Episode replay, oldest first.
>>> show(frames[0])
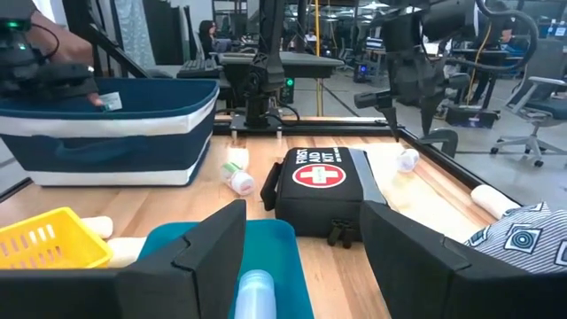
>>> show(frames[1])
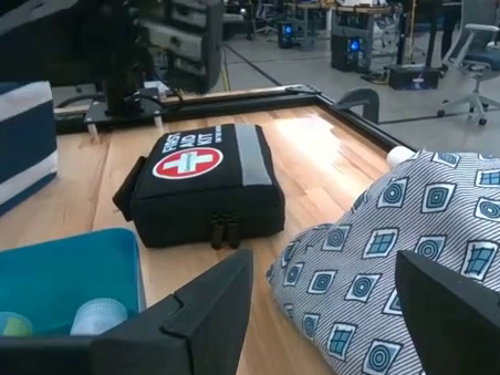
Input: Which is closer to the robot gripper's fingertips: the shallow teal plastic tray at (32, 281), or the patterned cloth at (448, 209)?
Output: patterned cloth
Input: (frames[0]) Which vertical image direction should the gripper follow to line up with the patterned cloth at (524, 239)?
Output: down
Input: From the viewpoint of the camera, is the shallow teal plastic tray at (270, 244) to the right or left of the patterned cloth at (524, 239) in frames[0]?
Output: left
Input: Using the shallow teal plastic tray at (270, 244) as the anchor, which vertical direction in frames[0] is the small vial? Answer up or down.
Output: up
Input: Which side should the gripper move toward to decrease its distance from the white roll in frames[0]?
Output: right
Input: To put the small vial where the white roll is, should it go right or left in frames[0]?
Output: right
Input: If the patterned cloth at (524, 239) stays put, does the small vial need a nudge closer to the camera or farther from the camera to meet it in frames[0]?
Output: closer
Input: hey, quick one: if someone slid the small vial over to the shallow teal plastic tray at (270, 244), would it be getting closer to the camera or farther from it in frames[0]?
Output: closer
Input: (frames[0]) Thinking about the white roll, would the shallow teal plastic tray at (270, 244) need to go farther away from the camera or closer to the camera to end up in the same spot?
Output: farther
